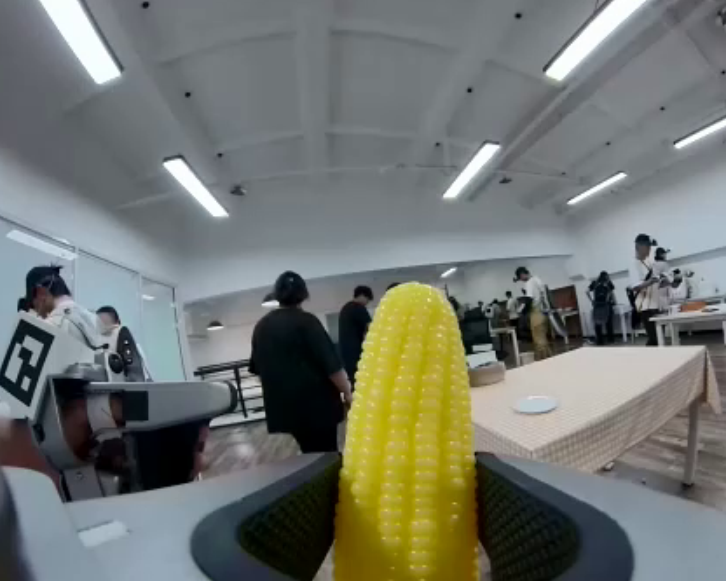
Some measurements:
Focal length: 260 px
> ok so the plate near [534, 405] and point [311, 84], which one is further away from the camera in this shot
Point [311, 84]
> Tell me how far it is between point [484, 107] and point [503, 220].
Approximately 2.767m
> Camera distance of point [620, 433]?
Approximately 0.457m
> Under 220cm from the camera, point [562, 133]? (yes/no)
No
